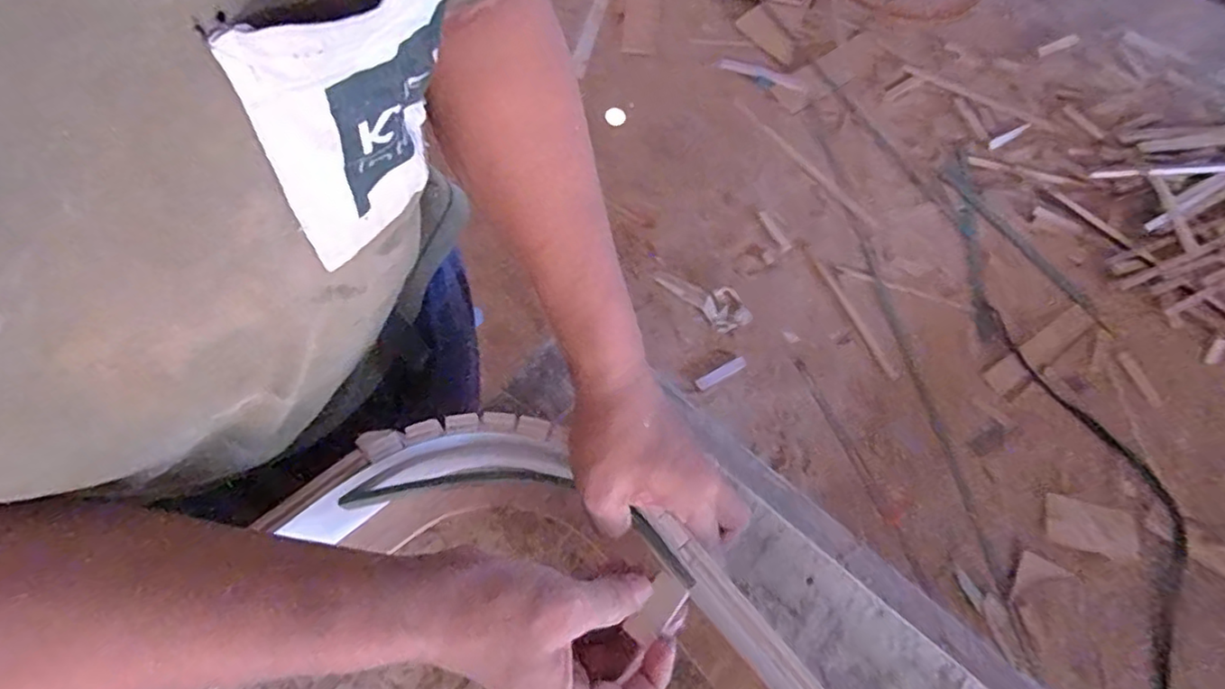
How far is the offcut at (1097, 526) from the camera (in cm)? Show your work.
Edge pixels: (1044, 516), (1139, 540)
True span ≈ 19.9 cm
Apparent span = sqrt((1139 - 1044)^2 + (540 - 516)^2) = 98 px
Focal length ≈ 640 px
Depth = focal length * true span / apparent span = 640 * 19.9 / 98 = 130.0 cm
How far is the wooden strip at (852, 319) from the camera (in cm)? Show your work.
Edge pixels: (809, 251), (894, 379)
True span ≈ 36.7 cm
Apparent span = sqrt((894 - 809)^2 + (379 - 251)^2) = 154 px
Depth = focal length * true span / apparent span = 640 * 36.7 / 154 = 152.5 cm
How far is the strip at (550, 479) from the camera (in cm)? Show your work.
Edge pixels: (339, 499), (694, 580)
True span ≈ 23.6 cm
Apparent span = sqrt((694 - 339)^2 + (580 - 499)^2) = 364 px
Depth = focal length * true span / apparent span = 640 * 23.6 / 364 = 41.5 cm
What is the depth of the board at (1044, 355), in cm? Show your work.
Edge pixels: (992, 390), (1086, 312)
True span ≈ 27.4 cm
Apparent span = sqrt((1086 - 992)^2 + (390 - 312)^2) = 122 px
Depth = focal length * true span / apparent span = 640 * 27.4 / 122 = 143.7 cm
